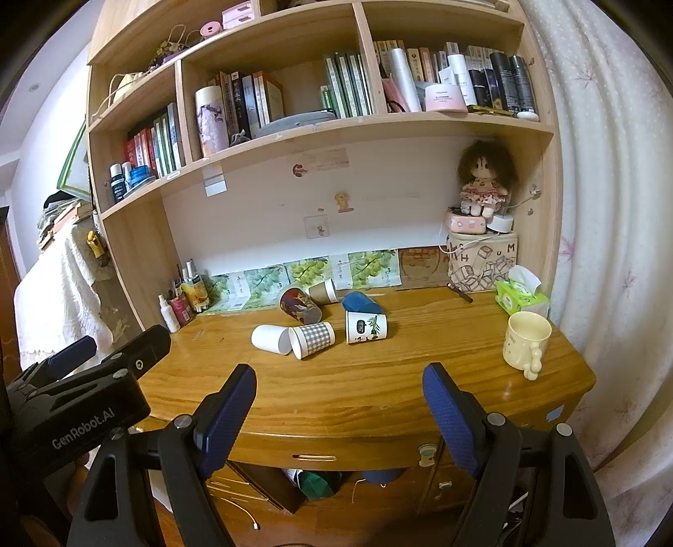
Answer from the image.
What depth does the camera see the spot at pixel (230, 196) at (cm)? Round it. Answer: I'd say 73 centimetres.
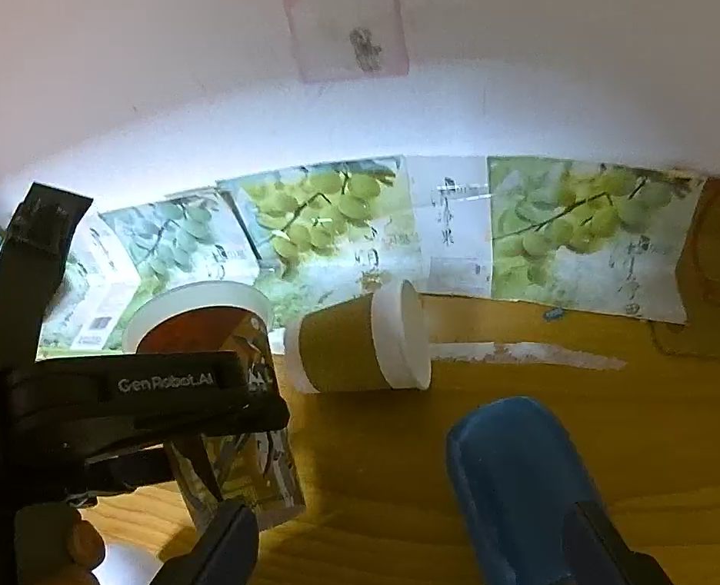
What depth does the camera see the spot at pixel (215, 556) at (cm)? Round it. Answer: I'd say 8 centimetres.
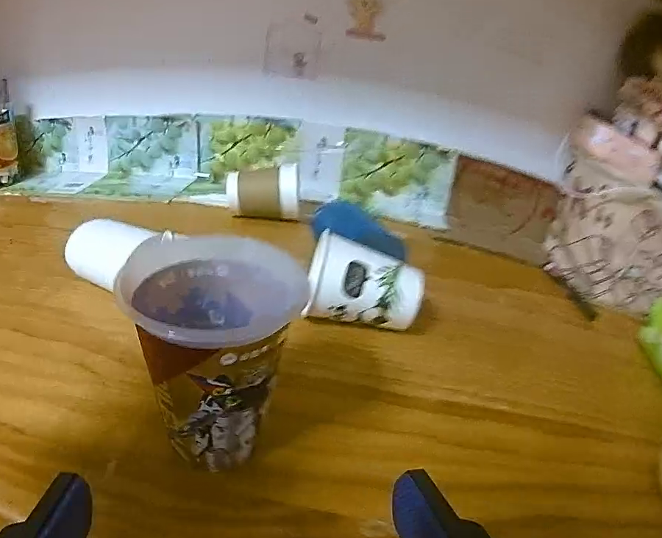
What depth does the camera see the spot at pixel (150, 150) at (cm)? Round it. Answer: I'd say 64 centimetres.
